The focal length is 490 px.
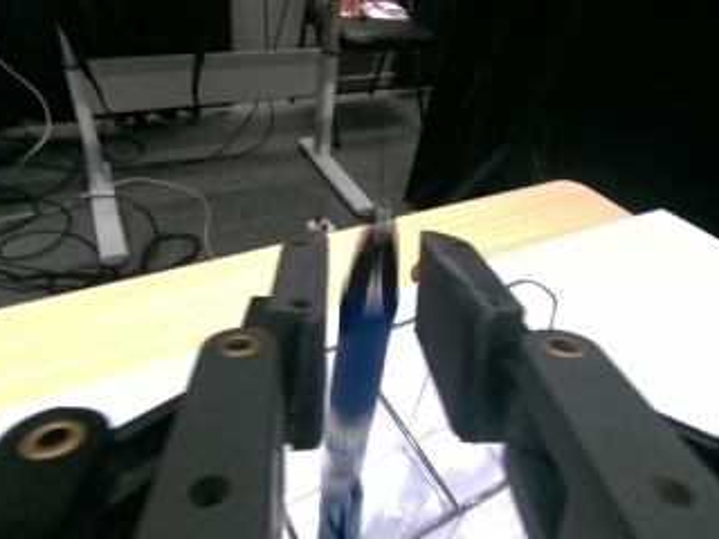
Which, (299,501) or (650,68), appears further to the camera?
(650,68)

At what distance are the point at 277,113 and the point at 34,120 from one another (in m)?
0.89

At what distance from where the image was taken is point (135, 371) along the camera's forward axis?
26.1 cm

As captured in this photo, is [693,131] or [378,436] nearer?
[378,436]

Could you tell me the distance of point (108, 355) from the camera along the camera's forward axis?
28.8 cm

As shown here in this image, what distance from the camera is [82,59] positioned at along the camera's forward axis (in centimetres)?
108.1

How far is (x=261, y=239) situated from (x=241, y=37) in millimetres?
727

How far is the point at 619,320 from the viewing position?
1.127 feet

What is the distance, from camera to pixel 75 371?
276mm

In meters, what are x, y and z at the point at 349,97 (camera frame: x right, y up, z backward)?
(-0.049, 0.792, -2.247)

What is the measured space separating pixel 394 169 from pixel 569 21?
2.560 feet

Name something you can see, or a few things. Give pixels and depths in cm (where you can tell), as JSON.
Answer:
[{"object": "blue pen", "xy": [358, 371]}, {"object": "organiser", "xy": [425, 495], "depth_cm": 22.8}]

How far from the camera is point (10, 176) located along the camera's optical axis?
1.45 metres

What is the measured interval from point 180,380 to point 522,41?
48.59 inches

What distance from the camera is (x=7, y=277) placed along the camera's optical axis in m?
1.14

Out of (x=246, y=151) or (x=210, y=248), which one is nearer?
(x=210, y=248)

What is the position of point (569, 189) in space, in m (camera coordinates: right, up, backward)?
(0.223, 0.085, -0.527)

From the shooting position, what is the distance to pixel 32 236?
1256mm
